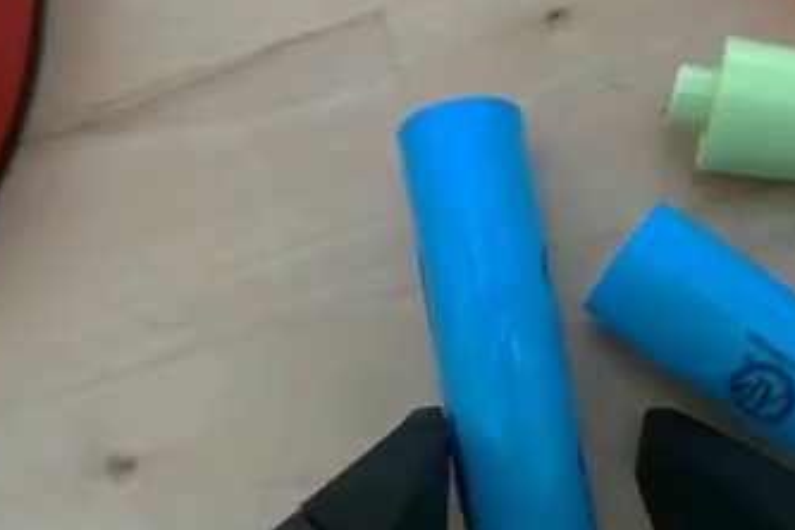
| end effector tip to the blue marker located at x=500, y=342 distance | 2 centimetres |
